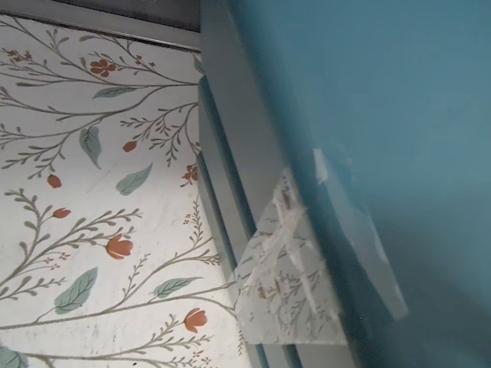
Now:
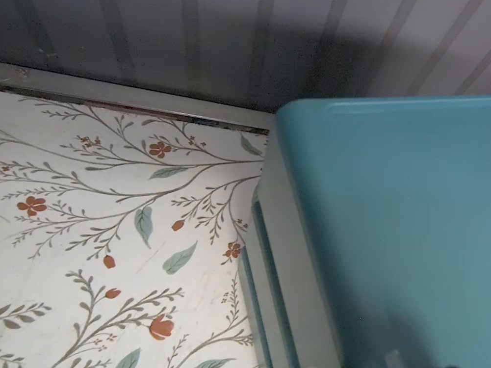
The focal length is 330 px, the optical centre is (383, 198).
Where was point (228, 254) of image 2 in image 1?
[188, 177]
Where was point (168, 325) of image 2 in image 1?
[126, 244]
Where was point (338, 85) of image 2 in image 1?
hidden
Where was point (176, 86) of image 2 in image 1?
[116, 3]
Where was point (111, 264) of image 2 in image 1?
[56, 184]
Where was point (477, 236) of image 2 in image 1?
[427, 72]
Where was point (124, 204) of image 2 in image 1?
[66, 123]
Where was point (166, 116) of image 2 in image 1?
[107, 34]
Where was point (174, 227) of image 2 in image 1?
[125, 148]
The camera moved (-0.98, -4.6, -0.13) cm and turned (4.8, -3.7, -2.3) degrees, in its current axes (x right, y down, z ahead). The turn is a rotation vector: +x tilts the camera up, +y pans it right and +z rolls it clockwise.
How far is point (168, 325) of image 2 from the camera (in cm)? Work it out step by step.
Same point in image 1: (126, 244)
Lens distortion: small, but non-square pixels can throw off triangulation
Depth by eye ≈ 25.4 cm
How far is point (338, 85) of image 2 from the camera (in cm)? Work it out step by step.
Same point in image 1: hidden, so can't triangulate
Depth by eye ≈ 36.1 cm
